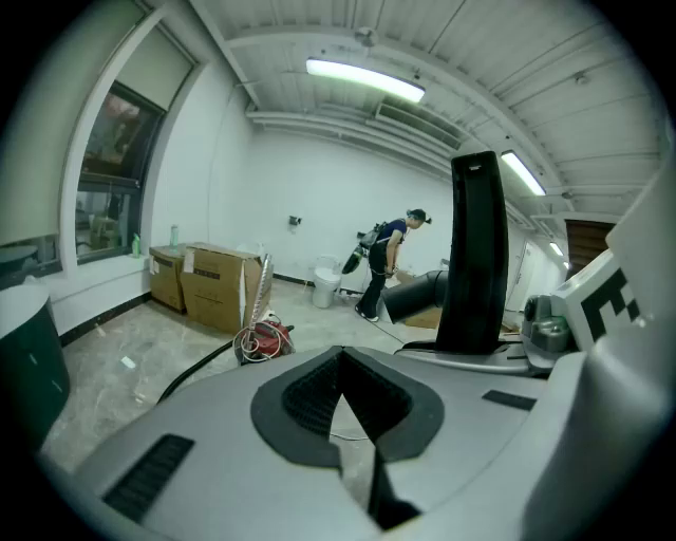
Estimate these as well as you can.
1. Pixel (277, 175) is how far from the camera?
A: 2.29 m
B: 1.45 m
A
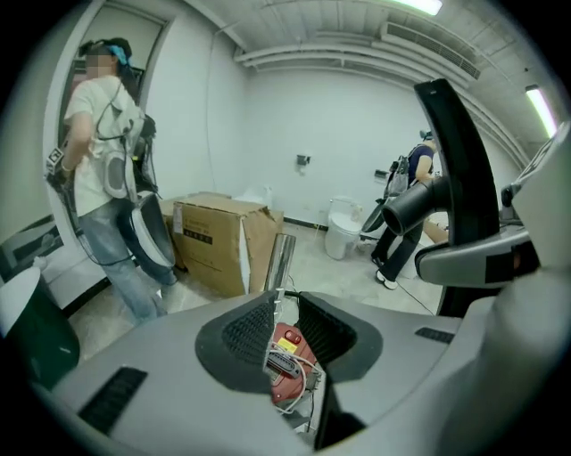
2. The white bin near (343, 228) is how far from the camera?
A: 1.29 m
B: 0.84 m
A
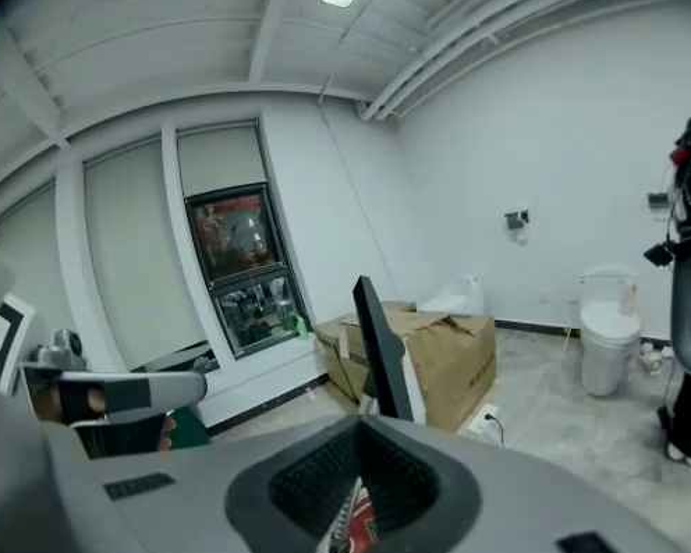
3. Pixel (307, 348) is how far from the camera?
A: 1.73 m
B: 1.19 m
A
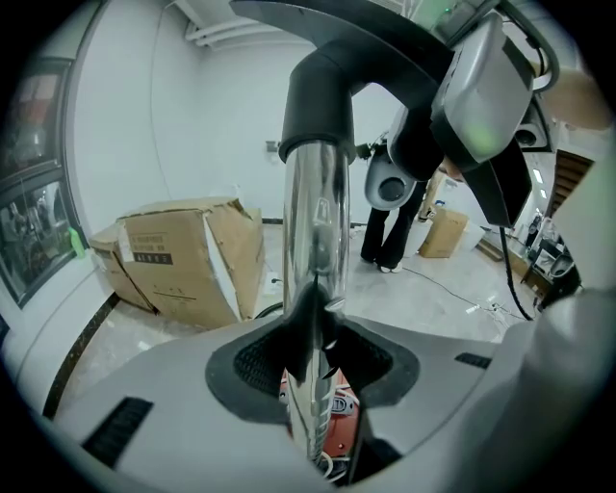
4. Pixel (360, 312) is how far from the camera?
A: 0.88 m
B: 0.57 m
A
